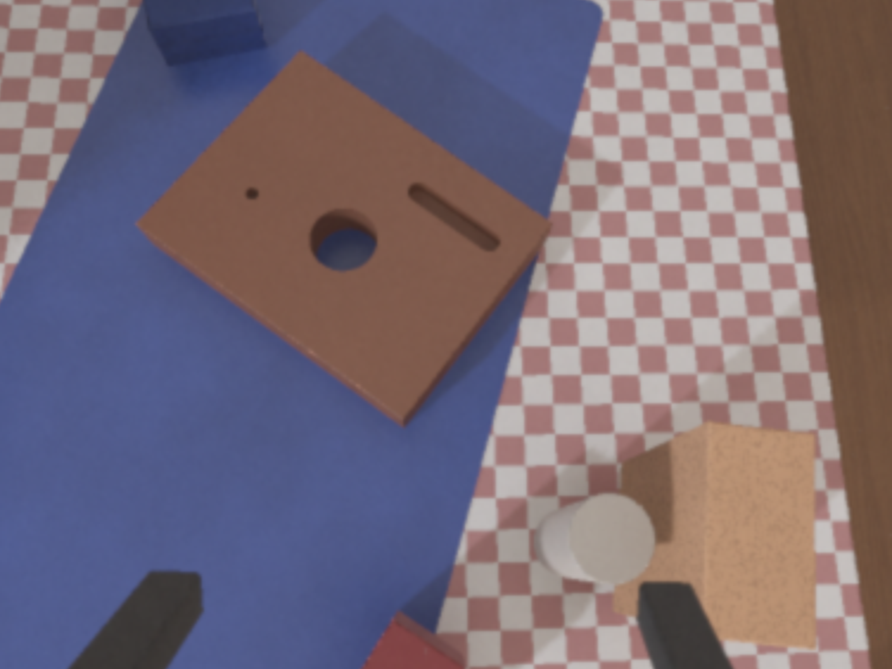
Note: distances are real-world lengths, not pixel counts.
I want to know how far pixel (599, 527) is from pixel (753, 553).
48mm

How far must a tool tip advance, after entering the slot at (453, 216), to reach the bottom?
8mm

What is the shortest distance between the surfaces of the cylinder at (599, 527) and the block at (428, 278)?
71mm

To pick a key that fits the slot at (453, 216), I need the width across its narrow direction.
10mm

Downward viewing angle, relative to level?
74 deg

